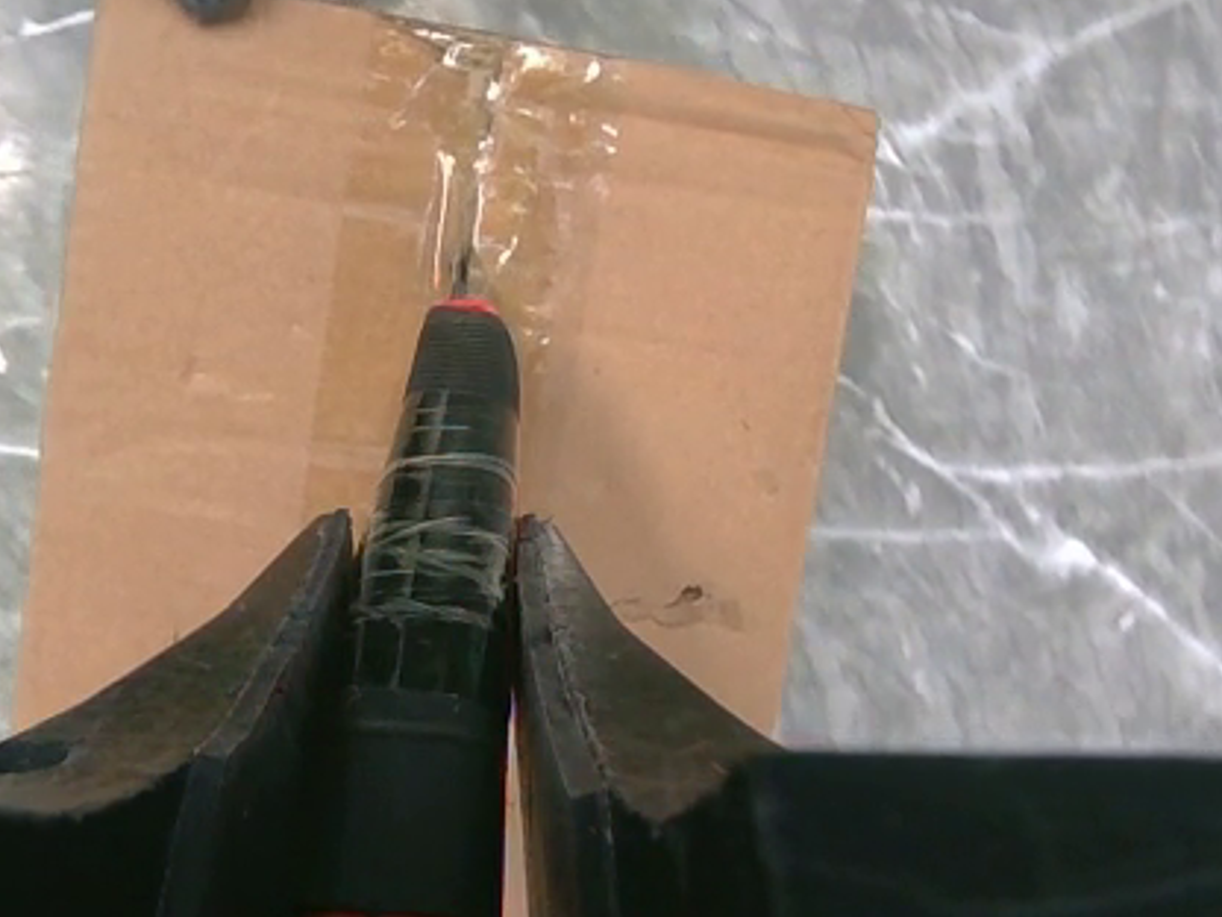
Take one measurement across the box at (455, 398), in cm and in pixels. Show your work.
True size ≈ 15.9 cm
Edges: (58, 345), (821, 448)
Apparent size = sqrt((821 - 58)^2 + (448 - 345)^2) = 770 px
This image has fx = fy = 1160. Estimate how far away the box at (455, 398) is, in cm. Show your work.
Distance from the camera = focal length * true size / apparent size = 1160 * 15.9 / 770 = 24.0 cm
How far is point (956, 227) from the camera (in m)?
0.348
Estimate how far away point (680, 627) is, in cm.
25.0
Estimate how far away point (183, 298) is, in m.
0.228
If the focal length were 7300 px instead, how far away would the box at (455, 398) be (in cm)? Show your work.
Distance from the camera = focal length * true size / apparent size = 7300 * 15.9 / 770 = 150.7 cm
